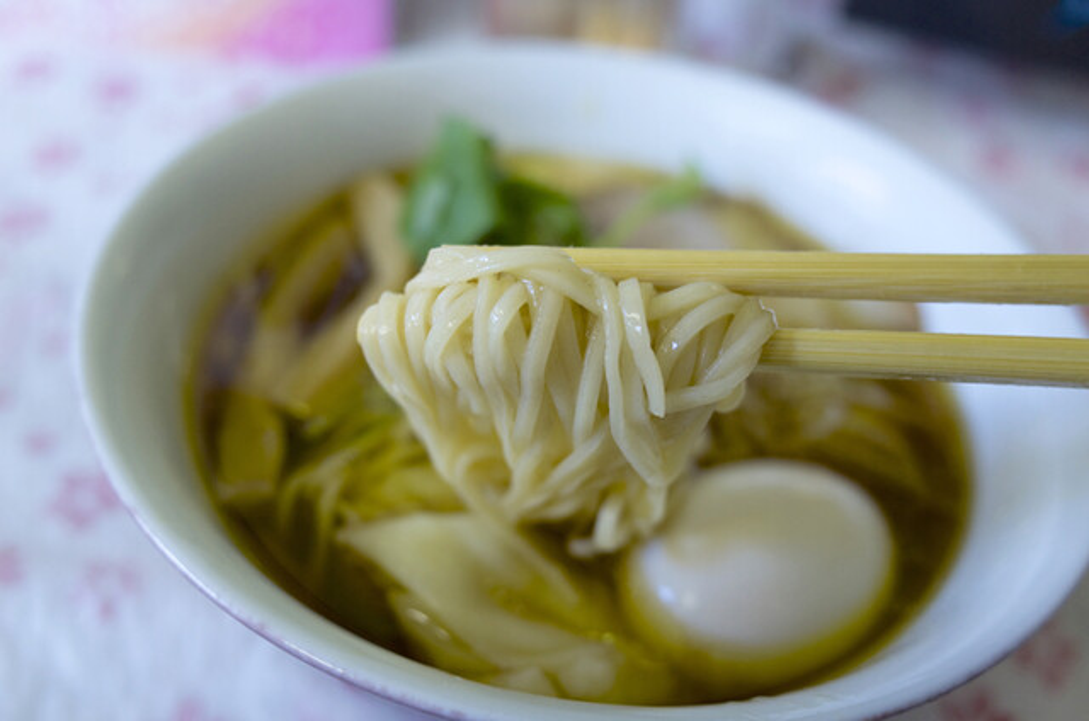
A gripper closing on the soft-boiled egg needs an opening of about 1.6 in.
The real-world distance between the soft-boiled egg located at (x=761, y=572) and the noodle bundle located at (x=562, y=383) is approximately 2.1 in.
